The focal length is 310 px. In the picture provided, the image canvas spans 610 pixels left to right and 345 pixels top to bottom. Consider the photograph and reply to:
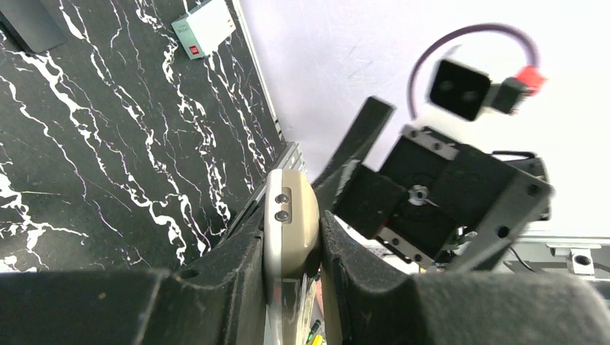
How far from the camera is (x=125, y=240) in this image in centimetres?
35.4

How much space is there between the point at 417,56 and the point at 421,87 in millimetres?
64

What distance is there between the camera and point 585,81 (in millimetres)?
551

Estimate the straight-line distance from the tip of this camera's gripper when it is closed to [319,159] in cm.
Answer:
69.2

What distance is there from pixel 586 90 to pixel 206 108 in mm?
677

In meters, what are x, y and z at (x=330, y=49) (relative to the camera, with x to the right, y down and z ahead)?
(0.066, -0.267, 0.655)

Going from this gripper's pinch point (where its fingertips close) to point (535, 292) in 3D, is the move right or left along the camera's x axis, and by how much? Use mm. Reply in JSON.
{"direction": "right", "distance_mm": 27}

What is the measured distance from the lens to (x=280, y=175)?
0.124m

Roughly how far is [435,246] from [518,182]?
73mm

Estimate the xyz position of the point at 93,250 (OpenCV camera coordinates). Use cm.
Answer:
(-21.5, 7.8, 32.0)

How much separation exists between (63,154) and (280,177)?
28.5cm

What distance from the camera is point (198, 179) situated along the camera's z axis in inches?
18.62

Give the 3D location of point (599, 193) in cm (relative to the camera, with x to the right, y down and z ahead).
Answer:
(65.8, 4.0, 67.3)

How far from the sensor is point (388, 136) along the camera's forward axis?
732mm

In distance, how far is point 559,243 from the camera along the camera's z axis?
0.725 m

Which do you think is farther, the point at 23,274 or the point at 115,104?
the point at 115,104

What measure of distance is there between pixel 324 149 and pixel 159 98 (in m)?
0.475

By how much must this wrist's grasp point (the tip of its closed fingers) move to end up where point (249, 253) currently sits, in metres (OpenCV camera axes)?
(-0.012, 0.005, -0.059)

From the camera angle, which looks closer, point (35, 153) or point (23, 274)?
point (23, 274)

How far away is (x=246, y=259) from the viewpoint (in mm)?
85

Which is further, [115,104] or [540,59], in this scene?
[540,59]

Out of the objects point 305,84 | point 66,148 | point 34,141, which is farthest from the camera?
point 305,84

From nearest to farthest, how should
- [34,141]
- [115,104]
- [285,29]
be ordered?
1. [34,141]
2. [115,104]
3. [285,29]

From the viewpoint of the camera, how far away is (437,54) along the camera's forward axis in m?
0.597

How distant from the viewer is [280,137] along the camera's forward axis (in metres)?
0.767

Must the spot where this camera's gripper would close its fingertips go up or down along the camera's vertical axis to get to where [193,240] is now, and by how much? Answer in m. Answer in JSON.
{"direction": "down", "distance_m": 0.078}

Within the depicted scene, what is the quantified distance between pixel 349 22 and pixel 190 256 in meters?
0.519
